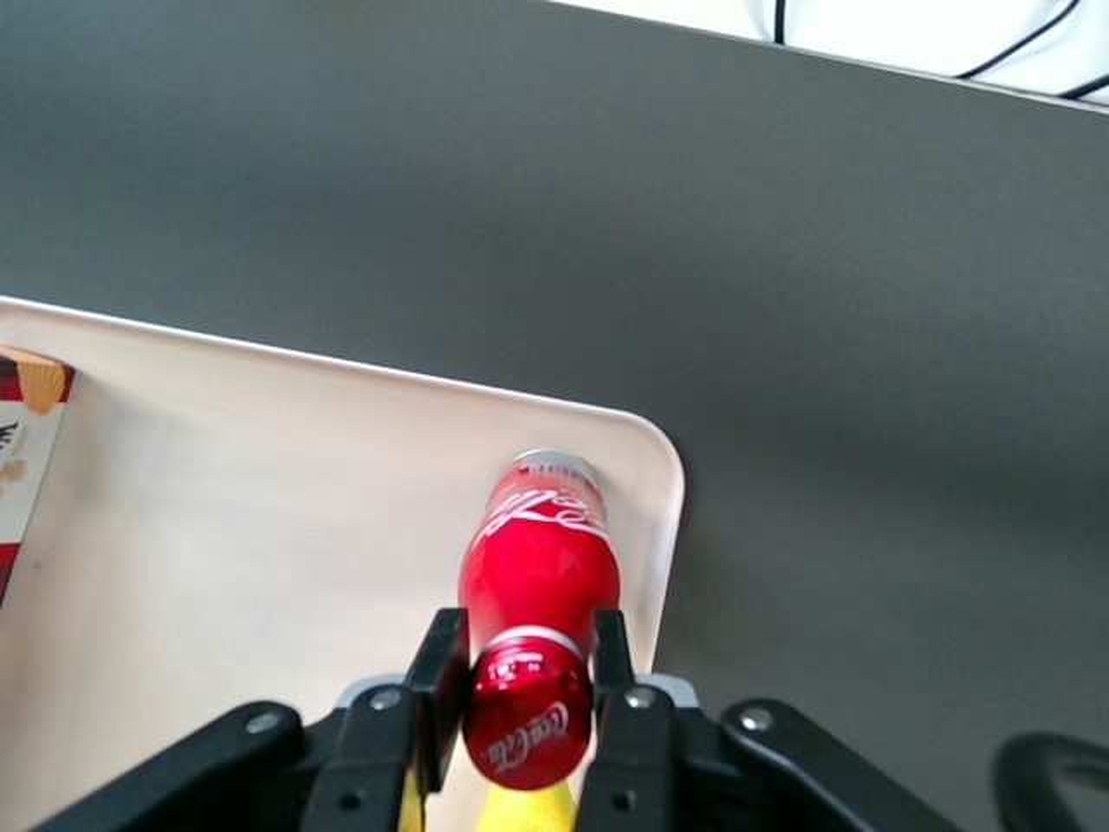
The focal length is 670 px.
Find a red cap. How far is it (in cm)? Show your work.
Position in the image: (529, 715)
Opposite edges: (526, 628), (526, 789)
Size in the image = 789 - 628 = 161 px
True size ~ 3.2 cm
Depth = focal length * true size / size in the image = 670 * 3.2 / 161 = 13.3 cm
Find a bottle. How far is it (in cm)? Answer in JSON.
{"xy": [541, 567], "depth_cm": 17.4}
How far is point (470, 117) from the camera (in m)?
0.333
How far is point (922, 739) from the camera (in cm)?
31.3
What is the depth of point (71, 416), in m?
0.336
